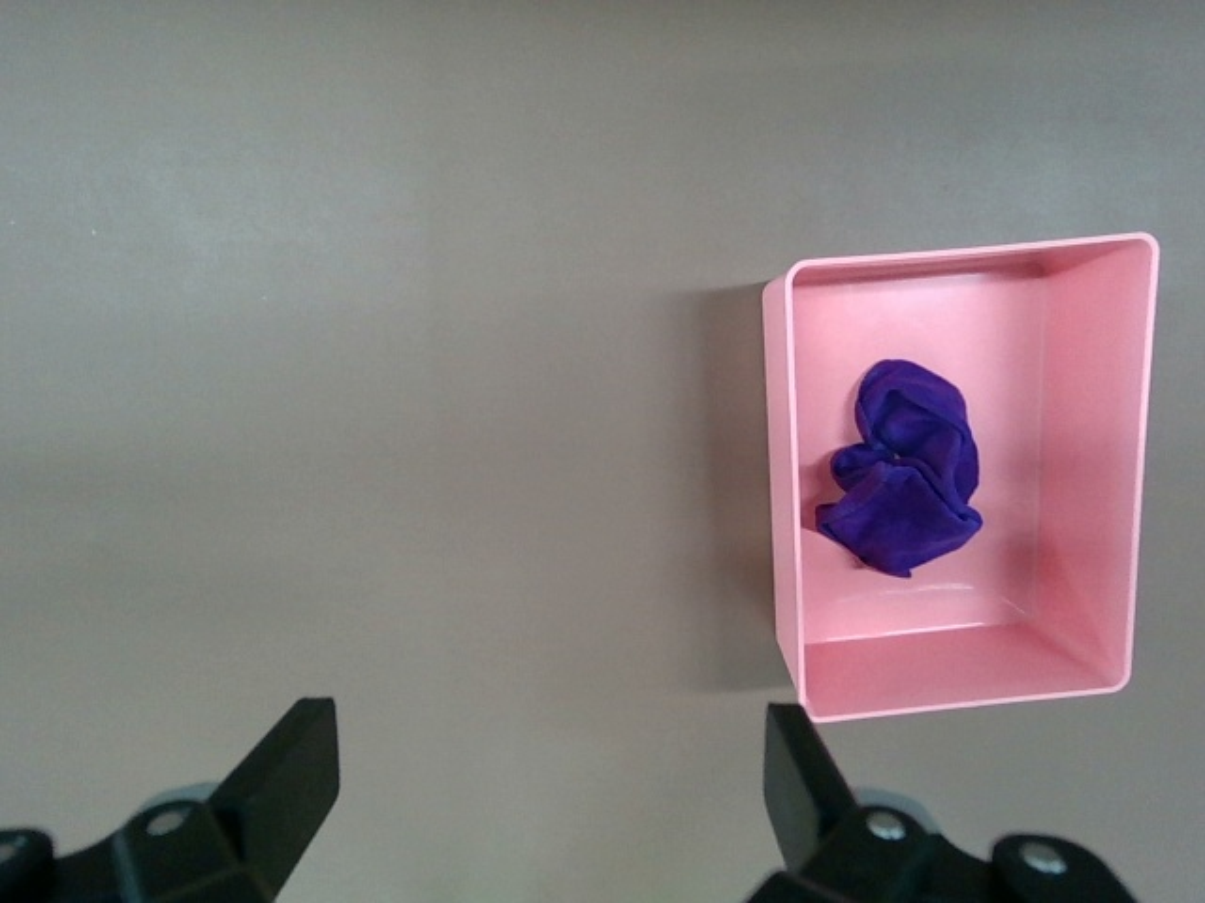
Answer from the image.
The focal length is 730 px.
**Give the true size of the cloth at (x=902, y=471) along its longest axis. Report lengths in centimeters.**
15.1 centimeters

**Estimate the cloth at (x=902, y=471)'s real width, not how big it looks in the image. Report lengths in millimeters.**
100 millimeters

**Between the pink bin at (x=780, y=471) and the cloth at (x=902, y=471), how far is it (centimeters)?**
8.6 centimeters

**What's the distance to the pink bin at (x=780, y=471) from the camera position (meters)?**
0.528 meters

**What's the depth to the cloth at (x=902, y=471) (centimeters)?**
52.0 centimeters

